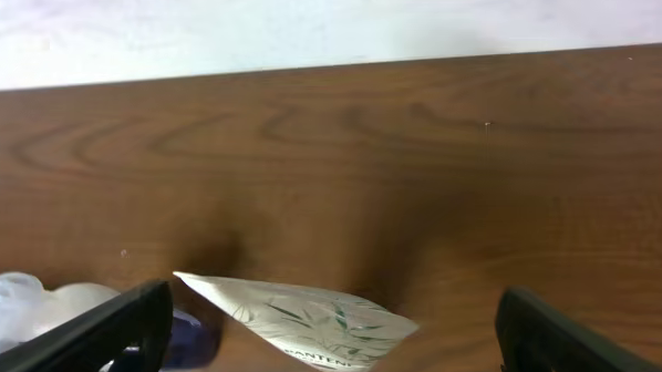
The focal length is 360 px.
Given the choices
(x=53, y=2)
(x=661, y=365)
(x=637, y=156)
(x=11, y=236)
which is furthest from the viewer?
(x=11, y=236)

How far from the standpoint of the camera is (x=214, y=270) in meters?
0.337

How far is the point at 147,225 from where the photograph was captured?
37.0 cm

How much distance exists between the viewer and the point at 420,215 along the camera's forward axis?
1.082ft

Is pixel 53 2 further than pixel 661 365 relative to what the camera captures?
Yes

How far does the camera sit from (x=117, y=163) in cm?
41.3

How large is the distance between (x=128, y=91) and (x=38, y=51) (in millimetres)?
107

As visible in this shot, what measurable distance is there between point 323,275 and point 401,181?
115mm

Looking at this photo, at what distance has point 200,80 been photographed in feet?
1.481

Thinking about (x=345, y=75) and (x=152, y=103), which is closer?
(x=345, y=75)

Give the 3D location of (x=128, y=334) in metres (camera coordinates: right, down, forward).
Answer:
(-0.044, 0.032, 0.077)

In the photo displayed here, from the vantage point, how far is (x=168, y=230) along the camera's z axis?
36.4 centimetres

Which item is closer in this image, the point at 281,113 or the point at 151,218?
the point at 151,218

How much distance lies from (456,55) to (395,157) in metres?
0.143

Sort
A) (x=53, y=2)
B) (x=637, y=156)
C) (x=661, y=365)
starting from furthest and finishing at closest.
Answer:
1. (x=53, y=2)
2. (x=637, y=156)
3. (x=661, y=365)

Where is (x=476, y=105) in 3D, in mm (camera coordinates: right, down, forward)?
(152, -84, 372)

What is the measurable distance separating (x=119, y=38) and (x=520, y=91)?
447mm

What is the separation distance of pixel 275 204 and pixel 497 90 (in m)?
0.261

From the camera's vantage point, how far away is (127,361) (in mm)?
83

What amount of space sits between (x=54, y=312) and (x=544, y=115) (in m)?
0.421

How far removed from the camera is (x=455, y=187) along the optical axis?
336 mm

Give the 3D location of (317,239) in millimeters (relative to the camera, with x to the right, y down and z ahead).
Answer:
(-13, 50, 334)

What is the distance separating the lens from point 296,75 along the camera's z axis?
0.428 m
